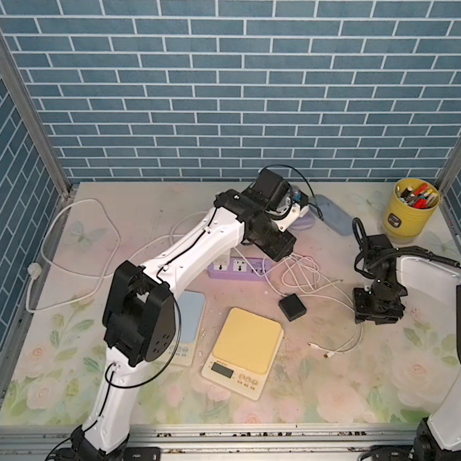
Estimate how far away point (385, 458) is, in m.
0.758
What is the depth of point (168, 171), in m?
1.226
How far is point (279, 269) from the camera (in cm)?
103.3
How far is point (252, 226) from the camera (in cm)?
66.9
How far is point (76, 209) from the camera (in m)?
1.187
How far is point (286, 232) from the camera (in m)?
0.811
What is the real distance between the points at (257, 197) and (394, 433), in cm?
57.4
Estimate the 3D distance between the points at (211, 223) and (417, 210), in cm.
60.4
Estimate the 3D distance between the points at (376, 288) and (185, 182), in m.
0.704
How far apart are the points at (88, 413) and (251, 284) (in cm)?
45.4
